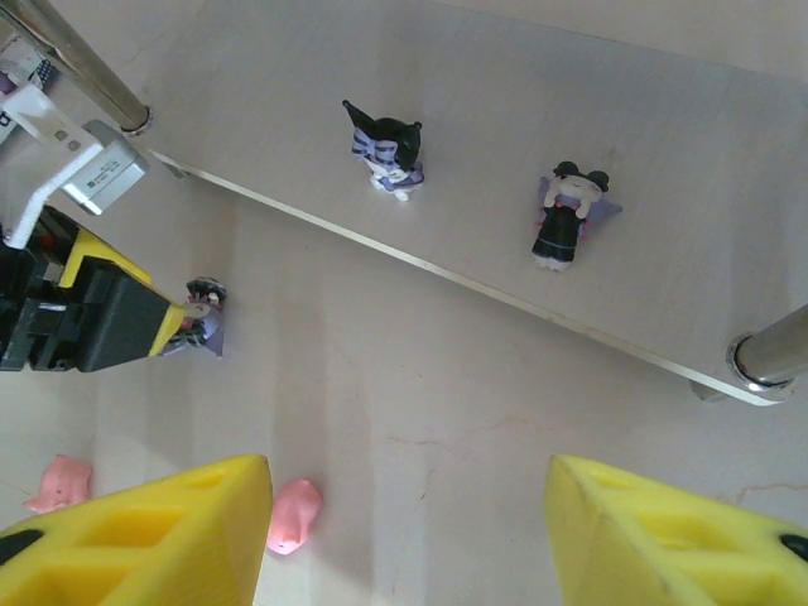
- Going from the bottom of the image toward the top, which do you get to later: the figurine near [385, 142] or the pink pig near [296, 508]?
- the figurine
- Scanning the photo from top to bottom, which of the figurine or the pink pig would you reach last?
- the pink pig
